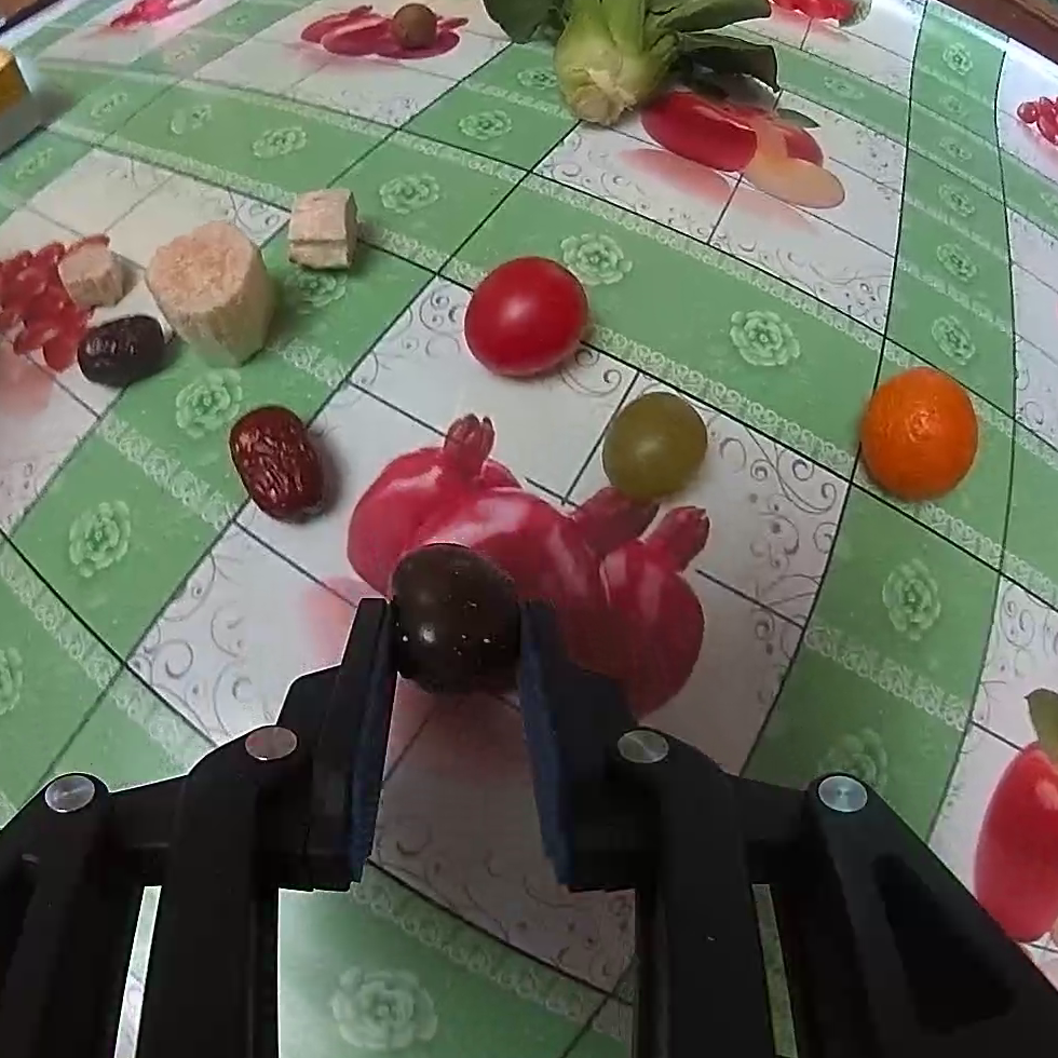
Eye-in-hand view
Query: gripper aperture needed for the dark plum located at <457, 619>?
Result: ~2.2cm
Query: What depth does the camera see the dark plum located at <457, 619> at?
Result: ~11.2cm
